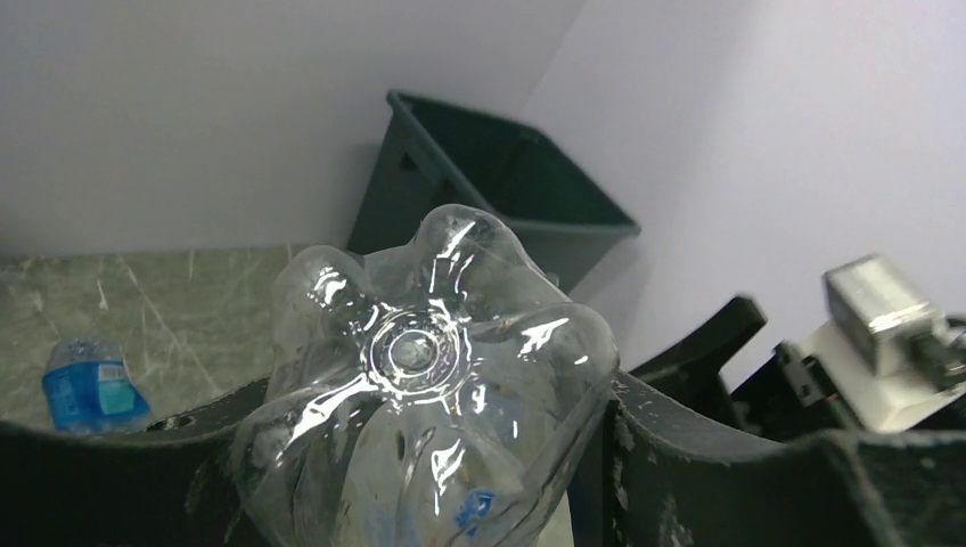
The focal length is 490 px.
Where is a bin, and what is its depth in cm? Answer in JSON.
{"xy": [474, 158], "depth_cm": 78.2}
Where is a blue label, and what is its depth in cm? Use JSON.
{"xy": [95, 401], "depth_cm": 47.4}
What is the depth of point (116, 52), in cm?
50.5
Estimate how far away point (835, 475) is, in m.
0.035
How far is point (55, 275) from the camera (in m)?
0.587
